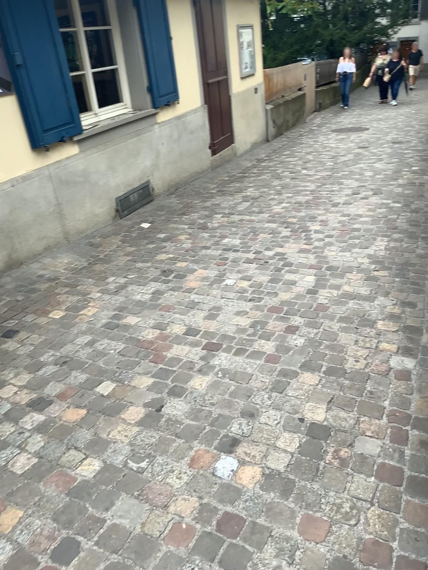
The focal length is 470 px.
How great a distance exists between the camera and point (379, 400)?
203 centimetres

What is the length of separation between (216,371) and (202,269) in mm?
1300

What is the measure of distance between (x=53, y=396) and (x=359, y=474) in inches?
55.1

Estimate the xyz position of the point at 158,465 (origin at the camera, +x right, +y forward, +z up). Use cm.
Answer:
(-21, 180, -71)

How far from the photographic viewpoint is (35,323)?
9.64 feet

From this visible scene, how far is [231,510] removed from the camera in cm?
159

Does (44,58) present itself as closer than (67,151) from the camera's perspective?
Yes

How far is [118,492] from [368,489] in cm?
87

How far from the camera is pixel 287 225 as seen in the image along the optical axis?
14.2 ft

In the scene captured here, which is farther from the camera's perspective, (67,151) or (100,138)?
(100,138)

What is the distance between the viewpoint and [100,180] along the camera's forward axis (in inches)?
181

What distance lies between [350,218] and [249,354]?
242 cm

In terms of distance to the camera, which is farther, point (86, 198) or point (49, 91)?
point (86, 198)

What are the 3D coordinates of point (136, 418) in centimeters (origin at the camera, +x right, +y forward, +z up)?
(-33, 206, -61)

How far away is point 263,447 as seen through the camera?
1.84 meters

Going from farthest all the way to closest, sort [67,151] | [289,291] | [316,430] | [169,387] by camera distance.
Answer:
[67,151] → [289,291] → [169,387] → [316,430]

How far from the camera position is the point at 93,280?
3.46 metres

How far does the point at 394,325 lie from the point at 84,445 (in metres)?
1.71

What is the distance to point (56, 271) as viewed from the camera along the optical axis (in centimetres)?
365

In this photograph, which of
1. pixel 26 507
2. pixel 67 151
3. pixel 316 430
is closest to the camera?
pixel 26 507

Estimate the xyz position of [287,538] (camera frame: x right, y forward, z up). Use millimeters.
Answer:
(232, 1477, -810)

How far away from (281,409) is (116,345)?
1038 mm

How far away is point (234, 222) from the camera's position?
177 inches
